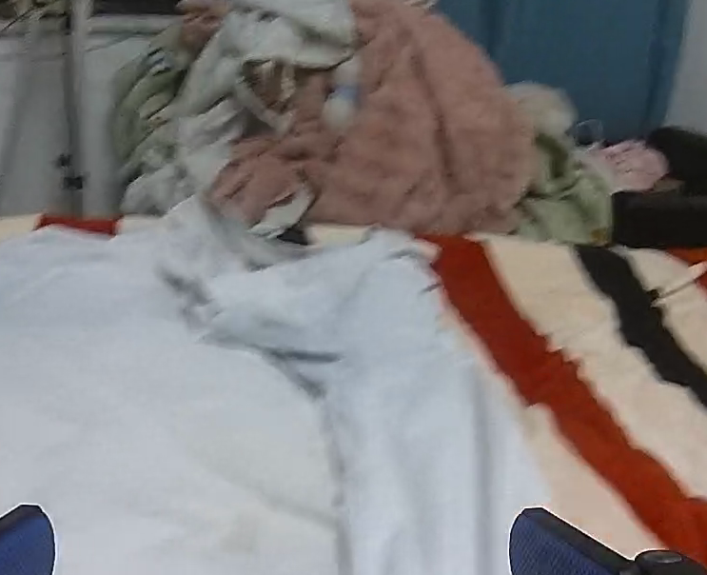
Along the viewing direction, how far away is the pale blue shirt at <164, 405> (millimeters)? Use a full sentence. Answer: Measured from the camera, the pale blue shirt at <164, 405> is 445 mm away.
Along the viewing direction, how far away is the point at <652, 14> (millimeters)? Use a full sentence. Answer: Measured from the camera, the point at <652, 14> is 2061 mm away.
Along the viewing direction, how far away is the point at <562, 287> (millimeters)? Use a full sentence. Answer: Measured from the camera, the point at <562, 287> is 787 mm away.
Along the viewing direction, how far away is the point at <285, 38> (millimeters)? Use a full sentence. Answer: Measured from the camera, the point at <285, 38> is 1309 mm away.
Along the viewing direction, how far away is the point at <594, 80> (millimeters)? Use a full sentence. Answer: Measured from the camera, the point at <594, 80> is 2078 mm away.
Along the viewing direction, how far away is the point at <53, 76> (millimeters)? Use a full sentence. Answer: Measured from the camera, the point at <53, 76> is 1432 mm away.
